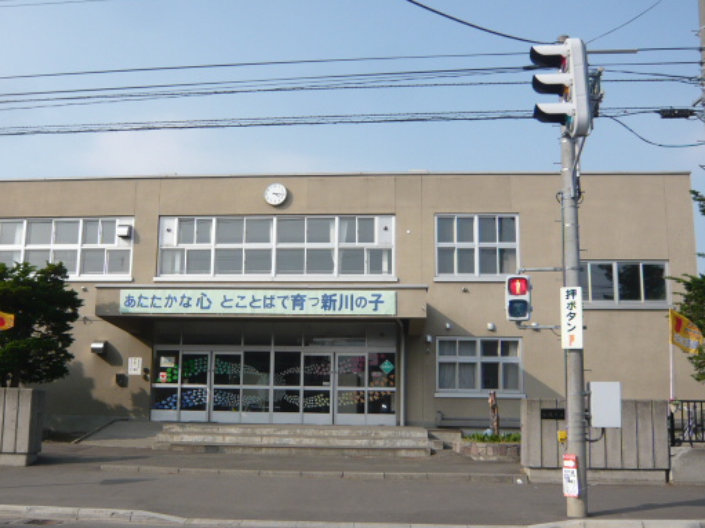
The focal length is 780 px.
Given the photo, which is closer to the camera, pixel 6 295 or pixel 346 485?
pixel 346 485

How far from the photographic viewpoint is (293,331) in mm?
24096

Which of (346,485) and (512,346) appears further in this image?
(512,346)

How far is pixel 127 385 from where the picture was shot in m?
24.1

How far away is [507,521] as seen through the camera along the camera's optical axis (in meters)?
11.6

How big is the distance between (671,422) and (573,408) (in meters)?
5.21

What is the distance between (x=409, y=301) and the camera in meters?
21.5

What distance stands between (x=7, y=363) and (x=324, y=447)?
861cm

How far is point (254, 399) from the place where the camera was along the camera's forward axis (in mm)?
24025

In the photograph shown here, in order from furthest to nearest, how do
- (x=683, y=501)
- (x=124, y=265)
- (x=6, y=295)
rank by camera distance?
(x=124, y=265) > (x=6, y=295) > (x=683, y=501)

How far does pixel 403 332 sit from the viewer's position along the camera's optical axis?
23.6 m

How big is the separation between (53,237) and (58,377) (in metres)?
5.69

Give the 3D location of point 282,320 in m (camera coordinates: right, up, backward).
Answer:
(-2.13, -1.71, -23.67)

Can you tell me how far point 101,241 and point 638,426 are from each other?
17.2 meters

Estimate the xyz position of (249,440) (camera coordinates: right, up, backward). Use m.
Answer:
(-2.72, -4.64, -20.48)

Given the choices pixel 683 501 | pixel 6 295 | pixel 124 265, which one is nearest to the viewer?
pixel 683 501

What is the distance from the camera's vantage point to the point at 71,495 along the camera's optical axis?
12.8 metres

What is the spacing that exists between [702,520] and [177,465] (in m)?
9.95

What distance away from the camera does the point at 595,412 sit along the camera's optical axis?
12.1 meters

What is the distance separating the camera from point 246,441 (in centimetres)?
2042

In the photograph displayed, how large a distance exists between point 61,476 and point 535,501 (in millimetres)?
8823

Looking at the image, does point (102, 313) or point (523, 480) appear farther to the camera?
point (102, 313)

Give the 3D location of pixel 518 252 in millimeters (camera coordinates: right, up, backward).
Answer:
(5025, 333, -24068)
